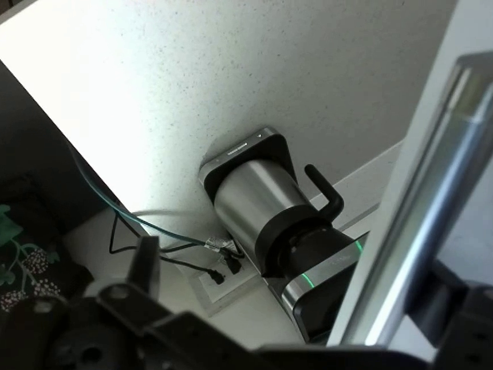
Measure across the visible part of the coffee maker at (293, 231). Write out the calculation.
Actual size ≈ 18.2 cm
Edge pixels: (251, 262), (342, 198)
Size in pixels = √((342 - 251)² + (262 - 198)²) = 111 px
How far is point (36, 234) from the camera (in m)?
1.032
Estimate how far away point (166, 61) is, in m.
0.623
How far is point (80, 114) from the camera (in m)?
0.622
